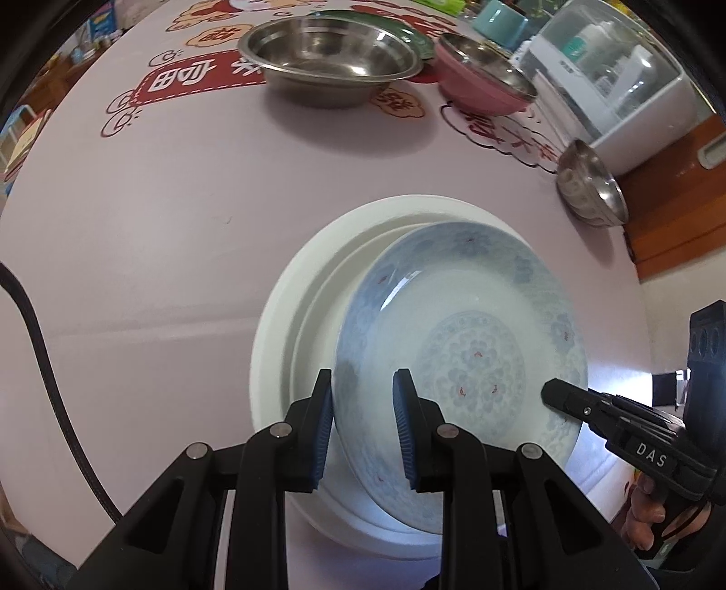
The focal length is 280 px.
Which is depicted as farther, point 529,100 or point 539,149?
point 539,149

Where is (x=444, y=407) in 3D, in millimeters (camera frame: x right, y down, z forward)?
(45, 53, 140)

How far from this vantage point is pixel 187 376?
4.94 inches

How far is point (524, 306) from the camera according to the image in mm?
169

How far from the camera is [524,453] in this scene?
62 millimetres

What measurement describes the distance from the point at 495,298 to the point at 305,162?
156mm

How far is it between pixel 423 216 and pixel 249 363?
0.129 m

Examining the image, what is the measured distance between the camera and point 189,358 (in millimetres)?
128

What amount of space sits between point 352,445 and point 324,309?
6.6cm

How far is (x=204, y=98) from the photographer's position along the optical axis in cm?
16.3

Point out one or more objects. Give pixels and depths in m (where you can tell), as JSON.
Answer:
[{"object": "pink bowl", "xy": [480, 76]}, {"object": "blue-patterned plate", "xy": [472, 349], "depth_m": 0.155}, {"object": "larger white plate", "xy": [290, 309], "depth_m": 0.127}, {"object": "white appliance", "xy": [625, 86]}, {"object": "small steel bowl", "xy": [590, 186]}, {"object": "green plate", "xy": [408, 32]}]

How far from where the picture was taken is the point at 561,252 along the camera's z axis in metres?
0.220

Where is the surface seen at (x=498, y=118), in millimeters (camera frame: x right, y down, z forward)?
(165, -230, 250)

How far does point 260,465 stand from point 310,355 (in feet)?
0.246

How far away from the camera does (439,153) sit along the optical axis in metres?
0.203

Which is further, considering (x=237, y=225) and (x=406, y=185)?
(x=406, y=185)

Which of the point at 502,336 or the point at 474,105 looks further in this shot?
the point at 474,105

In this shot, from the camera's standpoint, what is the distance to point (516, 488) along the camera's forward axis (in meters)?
0.057
